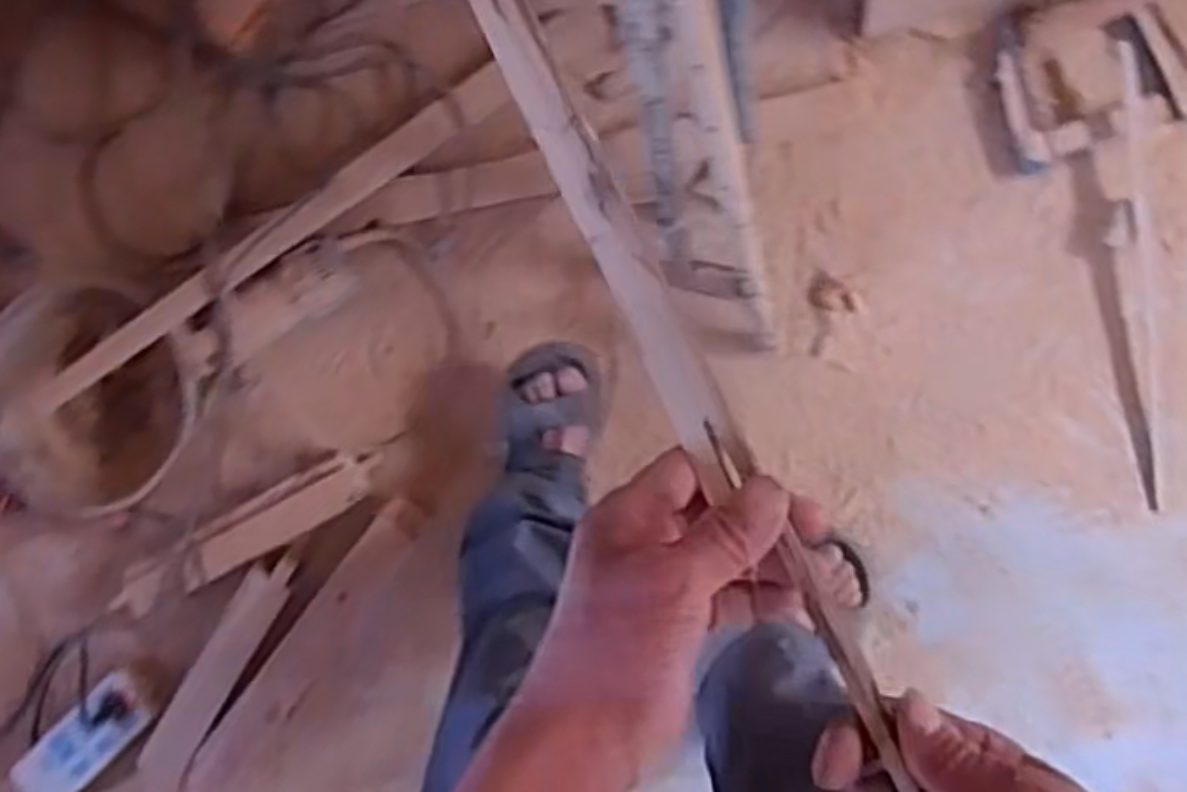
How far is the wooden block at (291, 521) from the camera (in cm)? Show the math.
Edge pixels: (180, 573), (378, 462)
True span ≈ 27.0 cm
Span in pixels = √((378 - 180)² + (573 - 462)²) = 227 px
Focal length ≈ 1030 px
Depth = focal length × true span / span in pixels = 1030 × 27.0 / 227 = 122.5 cm
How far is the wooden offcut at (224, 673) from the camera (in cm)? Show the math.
Edge pixels: (285, 555), (154, 783)
True span ≈ 31.9 cm
Span in pixels = √((285 - 154)² + (783 - 555)²) = 263 px
Depth = focal length × true span / span in pixels = 1030 × 31.9 / 263 = 124.9 cm
